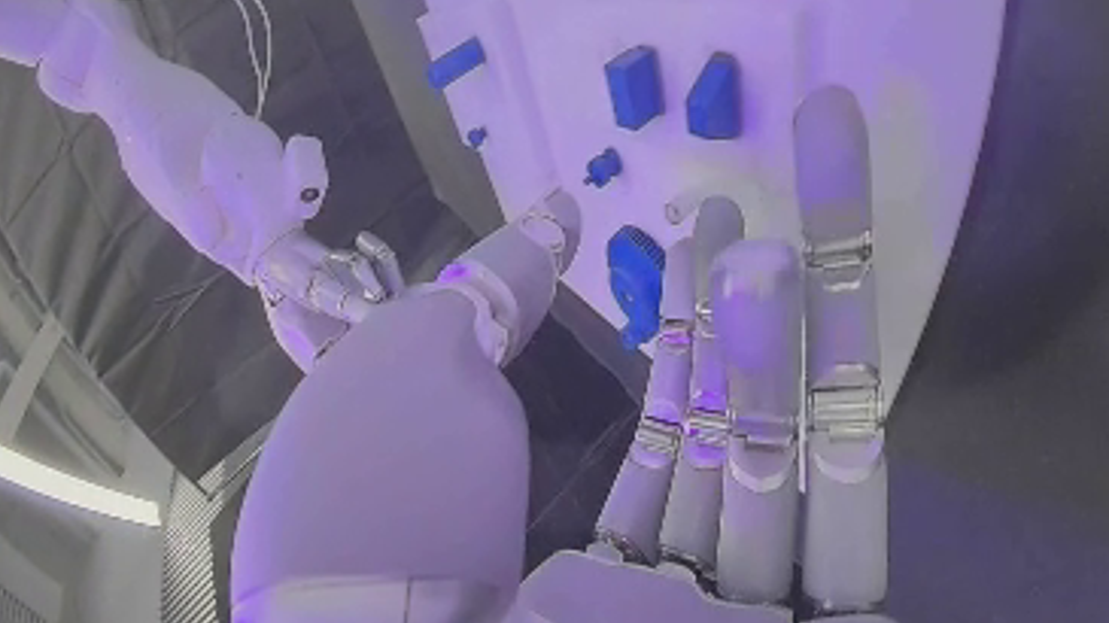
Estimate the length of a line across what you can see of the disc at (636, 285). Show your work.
Actual size ≈ 6.2 cm
Opposite edges: (636, 229), (636, 344)
Size in pixels = 344 − 229 = 115 px
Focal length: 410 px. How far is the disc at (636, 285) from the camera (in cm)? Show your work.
Depth = focal length × actual size / size in pixels = 410 × 6.2 / 115 = 22.1 cm
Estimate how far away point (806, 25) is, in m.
0.095
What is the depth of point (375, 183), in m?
1.038
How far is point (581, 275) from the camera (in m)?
0.321
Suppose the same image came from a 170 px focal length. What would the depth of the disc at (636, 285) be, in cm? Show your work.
Depth = focal length × actual size / size in pixels = 170 × 6.2 / 115 = 9.2 cm
